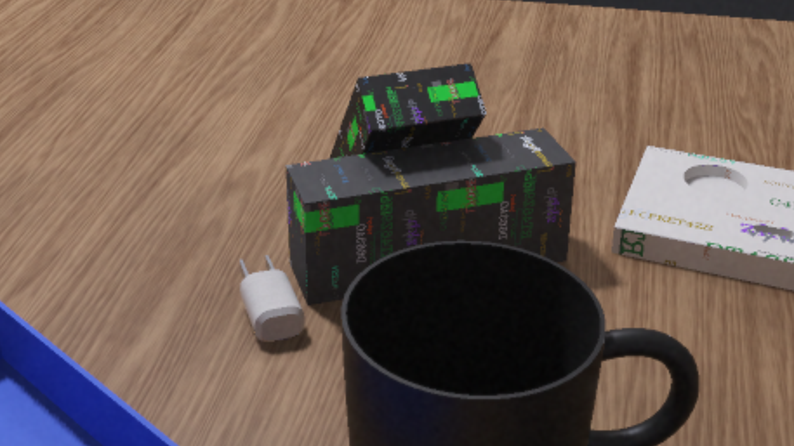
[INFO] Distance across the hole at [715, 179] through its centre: 3 centimetres
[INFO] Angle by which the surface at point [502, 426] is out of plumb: 2°
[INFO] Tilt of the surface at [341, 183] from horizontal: 0°
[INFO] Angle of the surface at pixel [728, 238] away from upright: 89°
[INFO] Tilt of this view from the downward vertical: 58°
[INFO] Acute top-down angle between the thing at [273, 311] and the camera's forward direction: 20°
